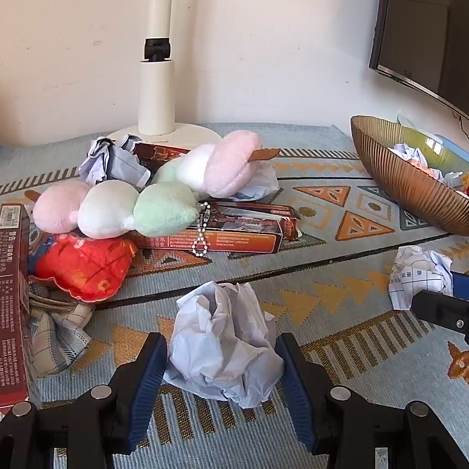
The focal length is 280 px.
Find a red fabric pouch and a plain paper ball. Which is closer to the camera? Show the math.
Red fabric pouch: at (83, 266), depth ≈ 15.5 cm
Plain paper ball: at (223, 344), depth ≈ 9.7 cm
Comparison: 9.7 < 15.5
Closer to the camera: plain paper ball
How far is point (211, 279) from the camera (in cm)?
18.5
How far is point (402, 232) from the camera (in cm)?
25.1
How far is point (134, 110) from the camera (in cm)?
36.0
